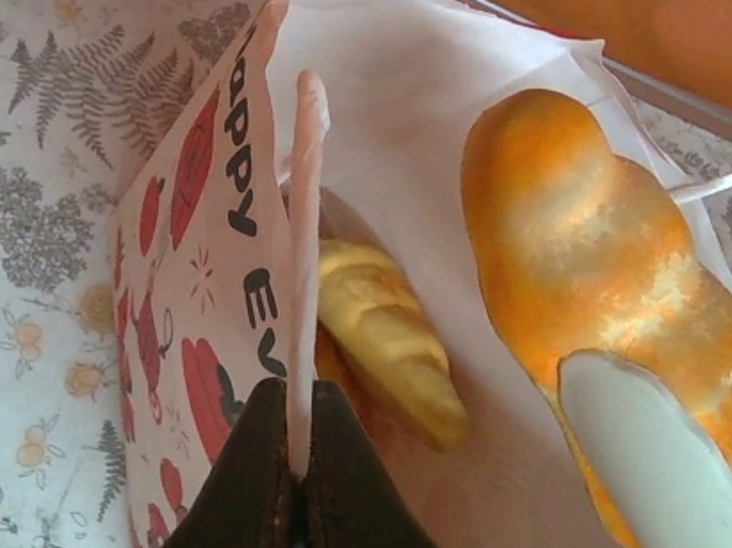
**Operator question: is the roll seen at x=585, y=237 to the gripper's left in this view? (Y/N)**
N

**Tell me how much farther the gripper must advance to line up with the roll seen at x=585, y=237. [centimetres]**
Approximately 5.9 cm.

